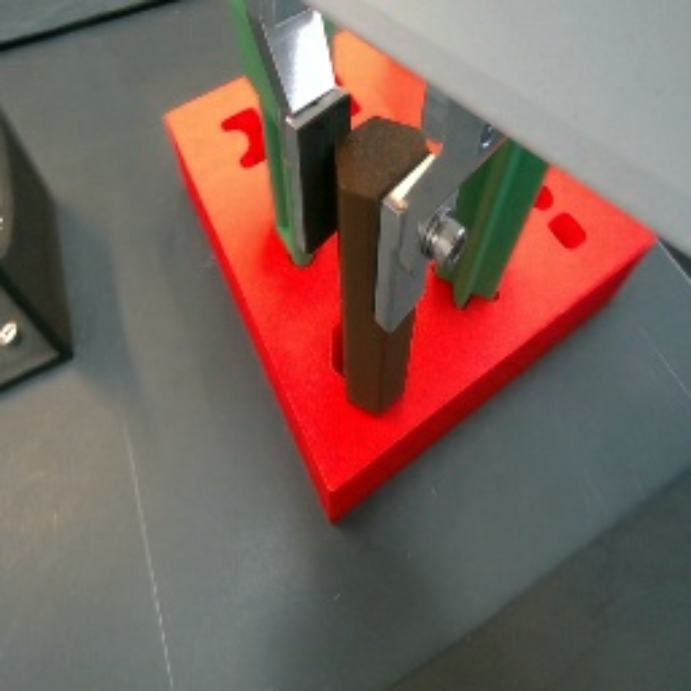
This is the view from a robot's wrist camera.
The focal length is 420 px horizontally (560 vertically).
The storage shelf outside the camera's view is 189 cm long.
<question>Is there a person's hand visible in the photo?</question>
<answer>No, there isn't.</answer>
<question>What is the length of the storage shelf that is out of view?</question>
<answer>The storage shelf is 189 cm long.</answer>
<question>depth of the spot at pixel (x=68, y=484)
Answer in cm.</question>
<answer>That's 24.2 cm.</answer>
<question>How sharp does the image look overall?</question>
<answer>The image looks somewhat soft and low in resolution.</answer>
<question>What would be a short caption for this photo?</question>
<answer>Robot gripper at a red pegboard</answer>
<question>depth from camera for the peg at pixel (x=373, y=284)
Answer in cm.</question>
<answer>The depth is 15.1 cm.</answer>
